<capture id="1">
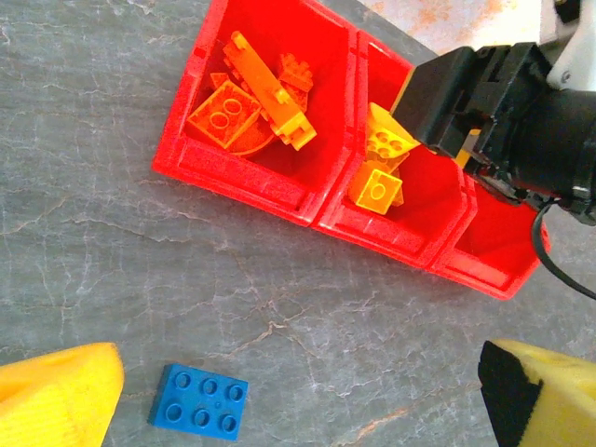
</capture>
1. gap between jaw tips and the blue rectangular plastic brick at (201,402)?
About 0.137 meters.
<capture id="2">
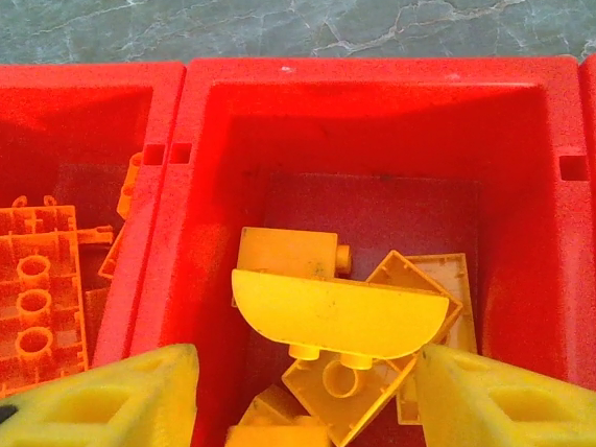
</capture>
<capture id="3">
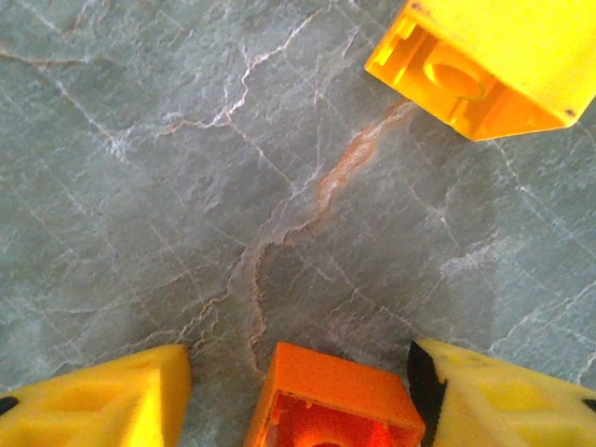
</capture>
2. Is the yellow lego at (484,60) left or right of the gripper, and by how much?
Right by 0.028 meters.
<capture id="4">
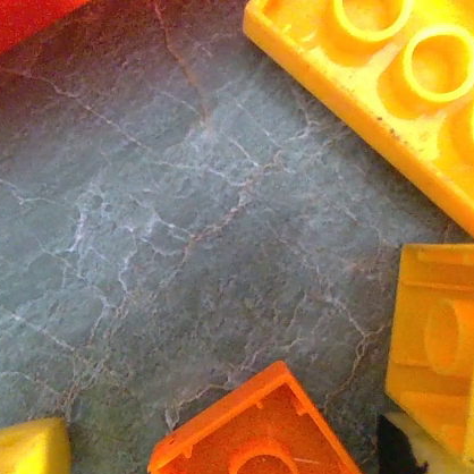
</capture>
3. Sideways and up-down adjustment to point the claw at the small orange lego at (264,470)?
Right by 0.009 meters, then down by 0.001 meters.
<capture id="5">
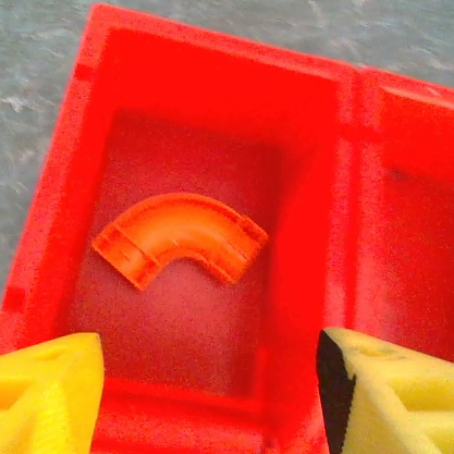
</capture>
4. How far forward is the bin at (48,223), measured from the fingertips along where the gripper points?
About 0.060 meters.
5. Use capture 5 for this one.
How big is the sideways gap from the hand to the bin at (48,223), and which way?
Left by 0.056 meters.
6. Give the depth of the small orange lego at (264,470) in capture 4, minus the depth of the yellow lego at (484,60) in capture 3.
0.033 meters.
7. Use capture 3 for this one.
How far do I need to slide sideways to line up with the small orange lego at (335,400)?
Right by 0.008 meters.
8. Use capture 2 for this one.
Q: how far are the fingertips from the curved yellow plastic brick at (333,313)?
About 0.025 meters.
